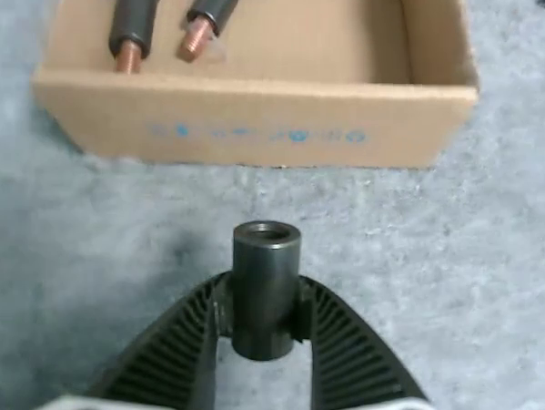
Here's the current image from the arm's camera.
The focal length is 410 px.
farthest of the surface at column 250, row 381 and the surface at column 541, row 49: The surface at column 541, row 49
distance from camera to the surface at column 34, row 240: 17.0 centimetres
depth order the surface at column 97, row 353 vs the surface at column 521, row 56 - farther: The surface at column 521, row 56
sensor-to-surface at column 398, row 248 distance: 16.7 centimetres
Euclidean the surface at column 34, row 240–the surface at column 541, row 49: 26.0 centimetres
